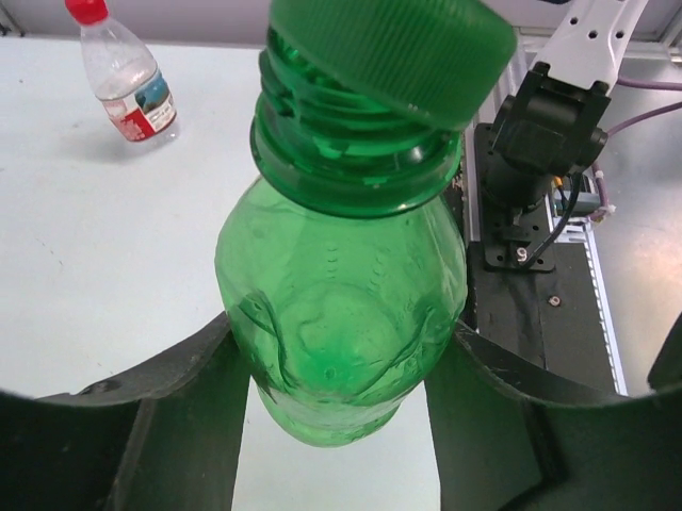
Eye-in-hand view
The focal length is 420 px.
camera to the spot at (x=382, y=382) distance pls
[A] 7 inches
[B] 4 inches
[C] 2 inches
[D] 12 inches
[B] 4 inches

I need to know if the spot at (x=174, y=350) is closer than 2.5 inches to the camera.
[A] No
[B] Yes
[A] No

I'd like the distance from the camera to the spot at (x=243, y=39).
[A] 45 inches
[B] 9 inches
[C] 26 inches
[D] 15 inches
[C] 26 inches

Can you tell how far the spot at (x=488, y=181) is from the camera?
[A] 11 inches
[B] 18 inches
[B] 18 inches

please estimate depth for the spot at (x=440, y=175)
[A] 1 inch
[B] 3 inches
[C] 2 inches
[B] 3 inches

